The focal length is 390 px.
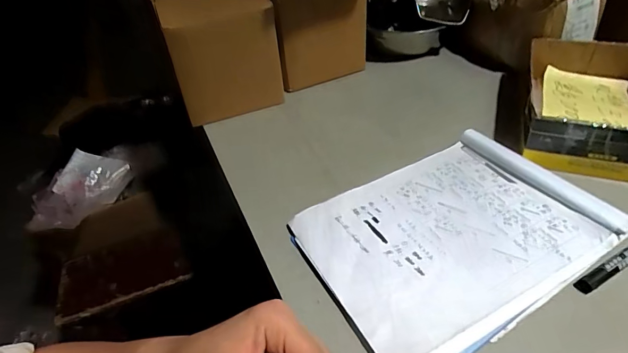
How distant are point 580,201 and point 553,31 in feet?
1.072

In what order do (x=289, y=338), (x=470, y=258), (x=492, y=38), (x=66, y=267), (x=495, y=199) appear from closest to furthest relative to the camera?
(x=289, y=338) < (x=470, y=258) < (x=495, y=199) < (x=492, y=38) < (x=66, y=267)

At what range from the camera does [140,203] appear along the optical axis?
886 mm

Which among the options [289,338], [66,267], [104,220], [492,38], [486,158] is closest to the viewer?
[289,338]

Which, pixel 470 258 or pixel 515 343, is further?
pixel 470 258

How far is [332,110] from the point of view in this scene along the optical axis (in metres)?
0.773

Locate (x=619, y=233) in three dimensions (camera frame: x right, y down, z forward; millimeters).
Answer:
(322, 60, 409)

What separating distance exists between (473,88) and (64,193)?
3.115 feet

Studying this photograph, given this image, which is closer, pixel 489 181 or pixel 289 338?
pixel 289 338

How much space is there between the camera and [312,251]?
0.434 m

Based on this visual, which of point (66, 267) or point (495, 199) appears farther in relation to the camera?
point (66, 267)

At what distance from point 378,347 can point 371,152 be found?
1.702 ft

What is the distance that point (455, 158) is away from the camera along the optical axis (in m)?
0.523

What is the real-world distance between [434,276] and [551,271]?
115 millimetres

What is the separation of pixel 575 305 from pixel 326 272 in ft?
0.783

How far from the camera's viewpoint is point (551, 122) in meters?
0.470

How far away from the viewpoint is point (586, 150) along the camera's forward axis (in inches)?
18.63

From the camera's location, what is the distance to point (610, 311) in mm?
359

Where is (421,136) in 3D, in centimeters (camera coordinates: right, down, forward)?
(22.0, -8.2, 79.4)

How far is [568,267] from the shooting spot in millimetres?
389

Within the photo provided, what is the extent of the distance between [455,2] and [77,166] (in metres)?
0.942

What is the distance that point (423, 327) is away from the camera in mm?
354

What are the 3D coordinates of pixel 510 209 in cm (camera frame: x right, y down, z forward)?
(22.8, 3.8, 45.0)
